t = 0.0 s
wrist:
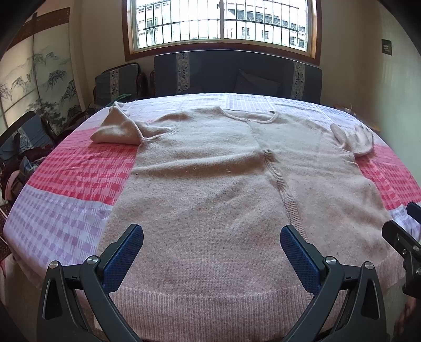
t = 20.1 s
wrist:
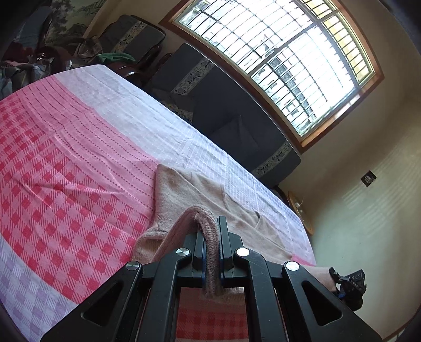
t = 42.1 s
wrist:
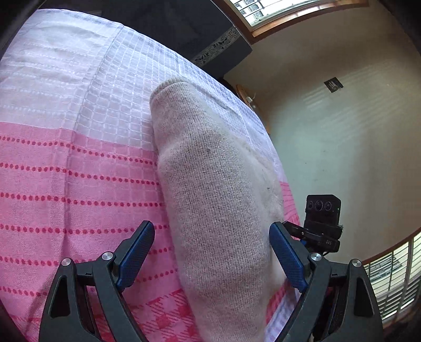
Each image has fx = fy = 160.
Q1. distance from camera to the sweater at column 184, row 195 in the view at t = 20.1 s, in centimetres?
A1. Around 28.6 cm

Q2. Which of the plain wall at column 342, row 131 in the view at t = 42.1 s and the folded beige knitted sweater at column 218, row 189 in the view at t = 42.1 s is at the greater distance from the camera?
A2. The plain wall

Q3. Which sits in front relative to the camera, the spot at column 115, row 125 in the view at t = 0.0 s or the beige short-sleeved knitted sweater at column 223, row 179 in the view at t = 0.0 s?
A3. The beige short-sleeved knitted sweater at column 223, row 179 in the view at t = 0.0 s

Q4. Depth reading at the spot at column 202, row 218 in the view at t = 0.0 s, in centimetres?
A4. Around 18.4 cm

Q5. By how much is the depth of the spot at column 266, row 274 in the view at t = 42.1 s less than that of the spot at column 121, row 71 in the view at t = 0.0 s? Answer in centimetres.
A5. 104.0 cm

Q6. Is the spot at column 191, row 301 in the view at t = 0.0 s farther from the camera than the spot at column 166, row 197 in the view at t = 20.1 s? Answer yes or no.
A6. No

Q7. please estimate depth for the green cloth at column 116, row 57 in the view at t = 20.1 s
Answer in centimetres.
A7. Around 66.3 cm

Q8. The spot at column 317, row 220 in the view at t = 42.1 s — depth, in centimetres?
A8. Around 27.1 cm

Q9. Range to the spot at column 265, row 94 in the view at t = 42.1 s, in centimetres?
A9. Around 164.7 cm

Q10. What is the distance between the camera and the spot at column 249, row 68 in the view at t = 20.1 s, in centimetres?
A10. Around 129.9 cm

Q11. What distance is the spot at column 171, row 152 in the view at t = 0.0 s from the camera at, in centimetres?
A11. Around 28.0 cm

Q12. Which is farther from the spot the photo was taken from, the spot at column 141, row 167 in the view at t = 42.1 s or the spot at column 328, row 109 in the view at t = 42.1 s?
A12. The spot at column 328, row 109 in the view at t = 42.1 s

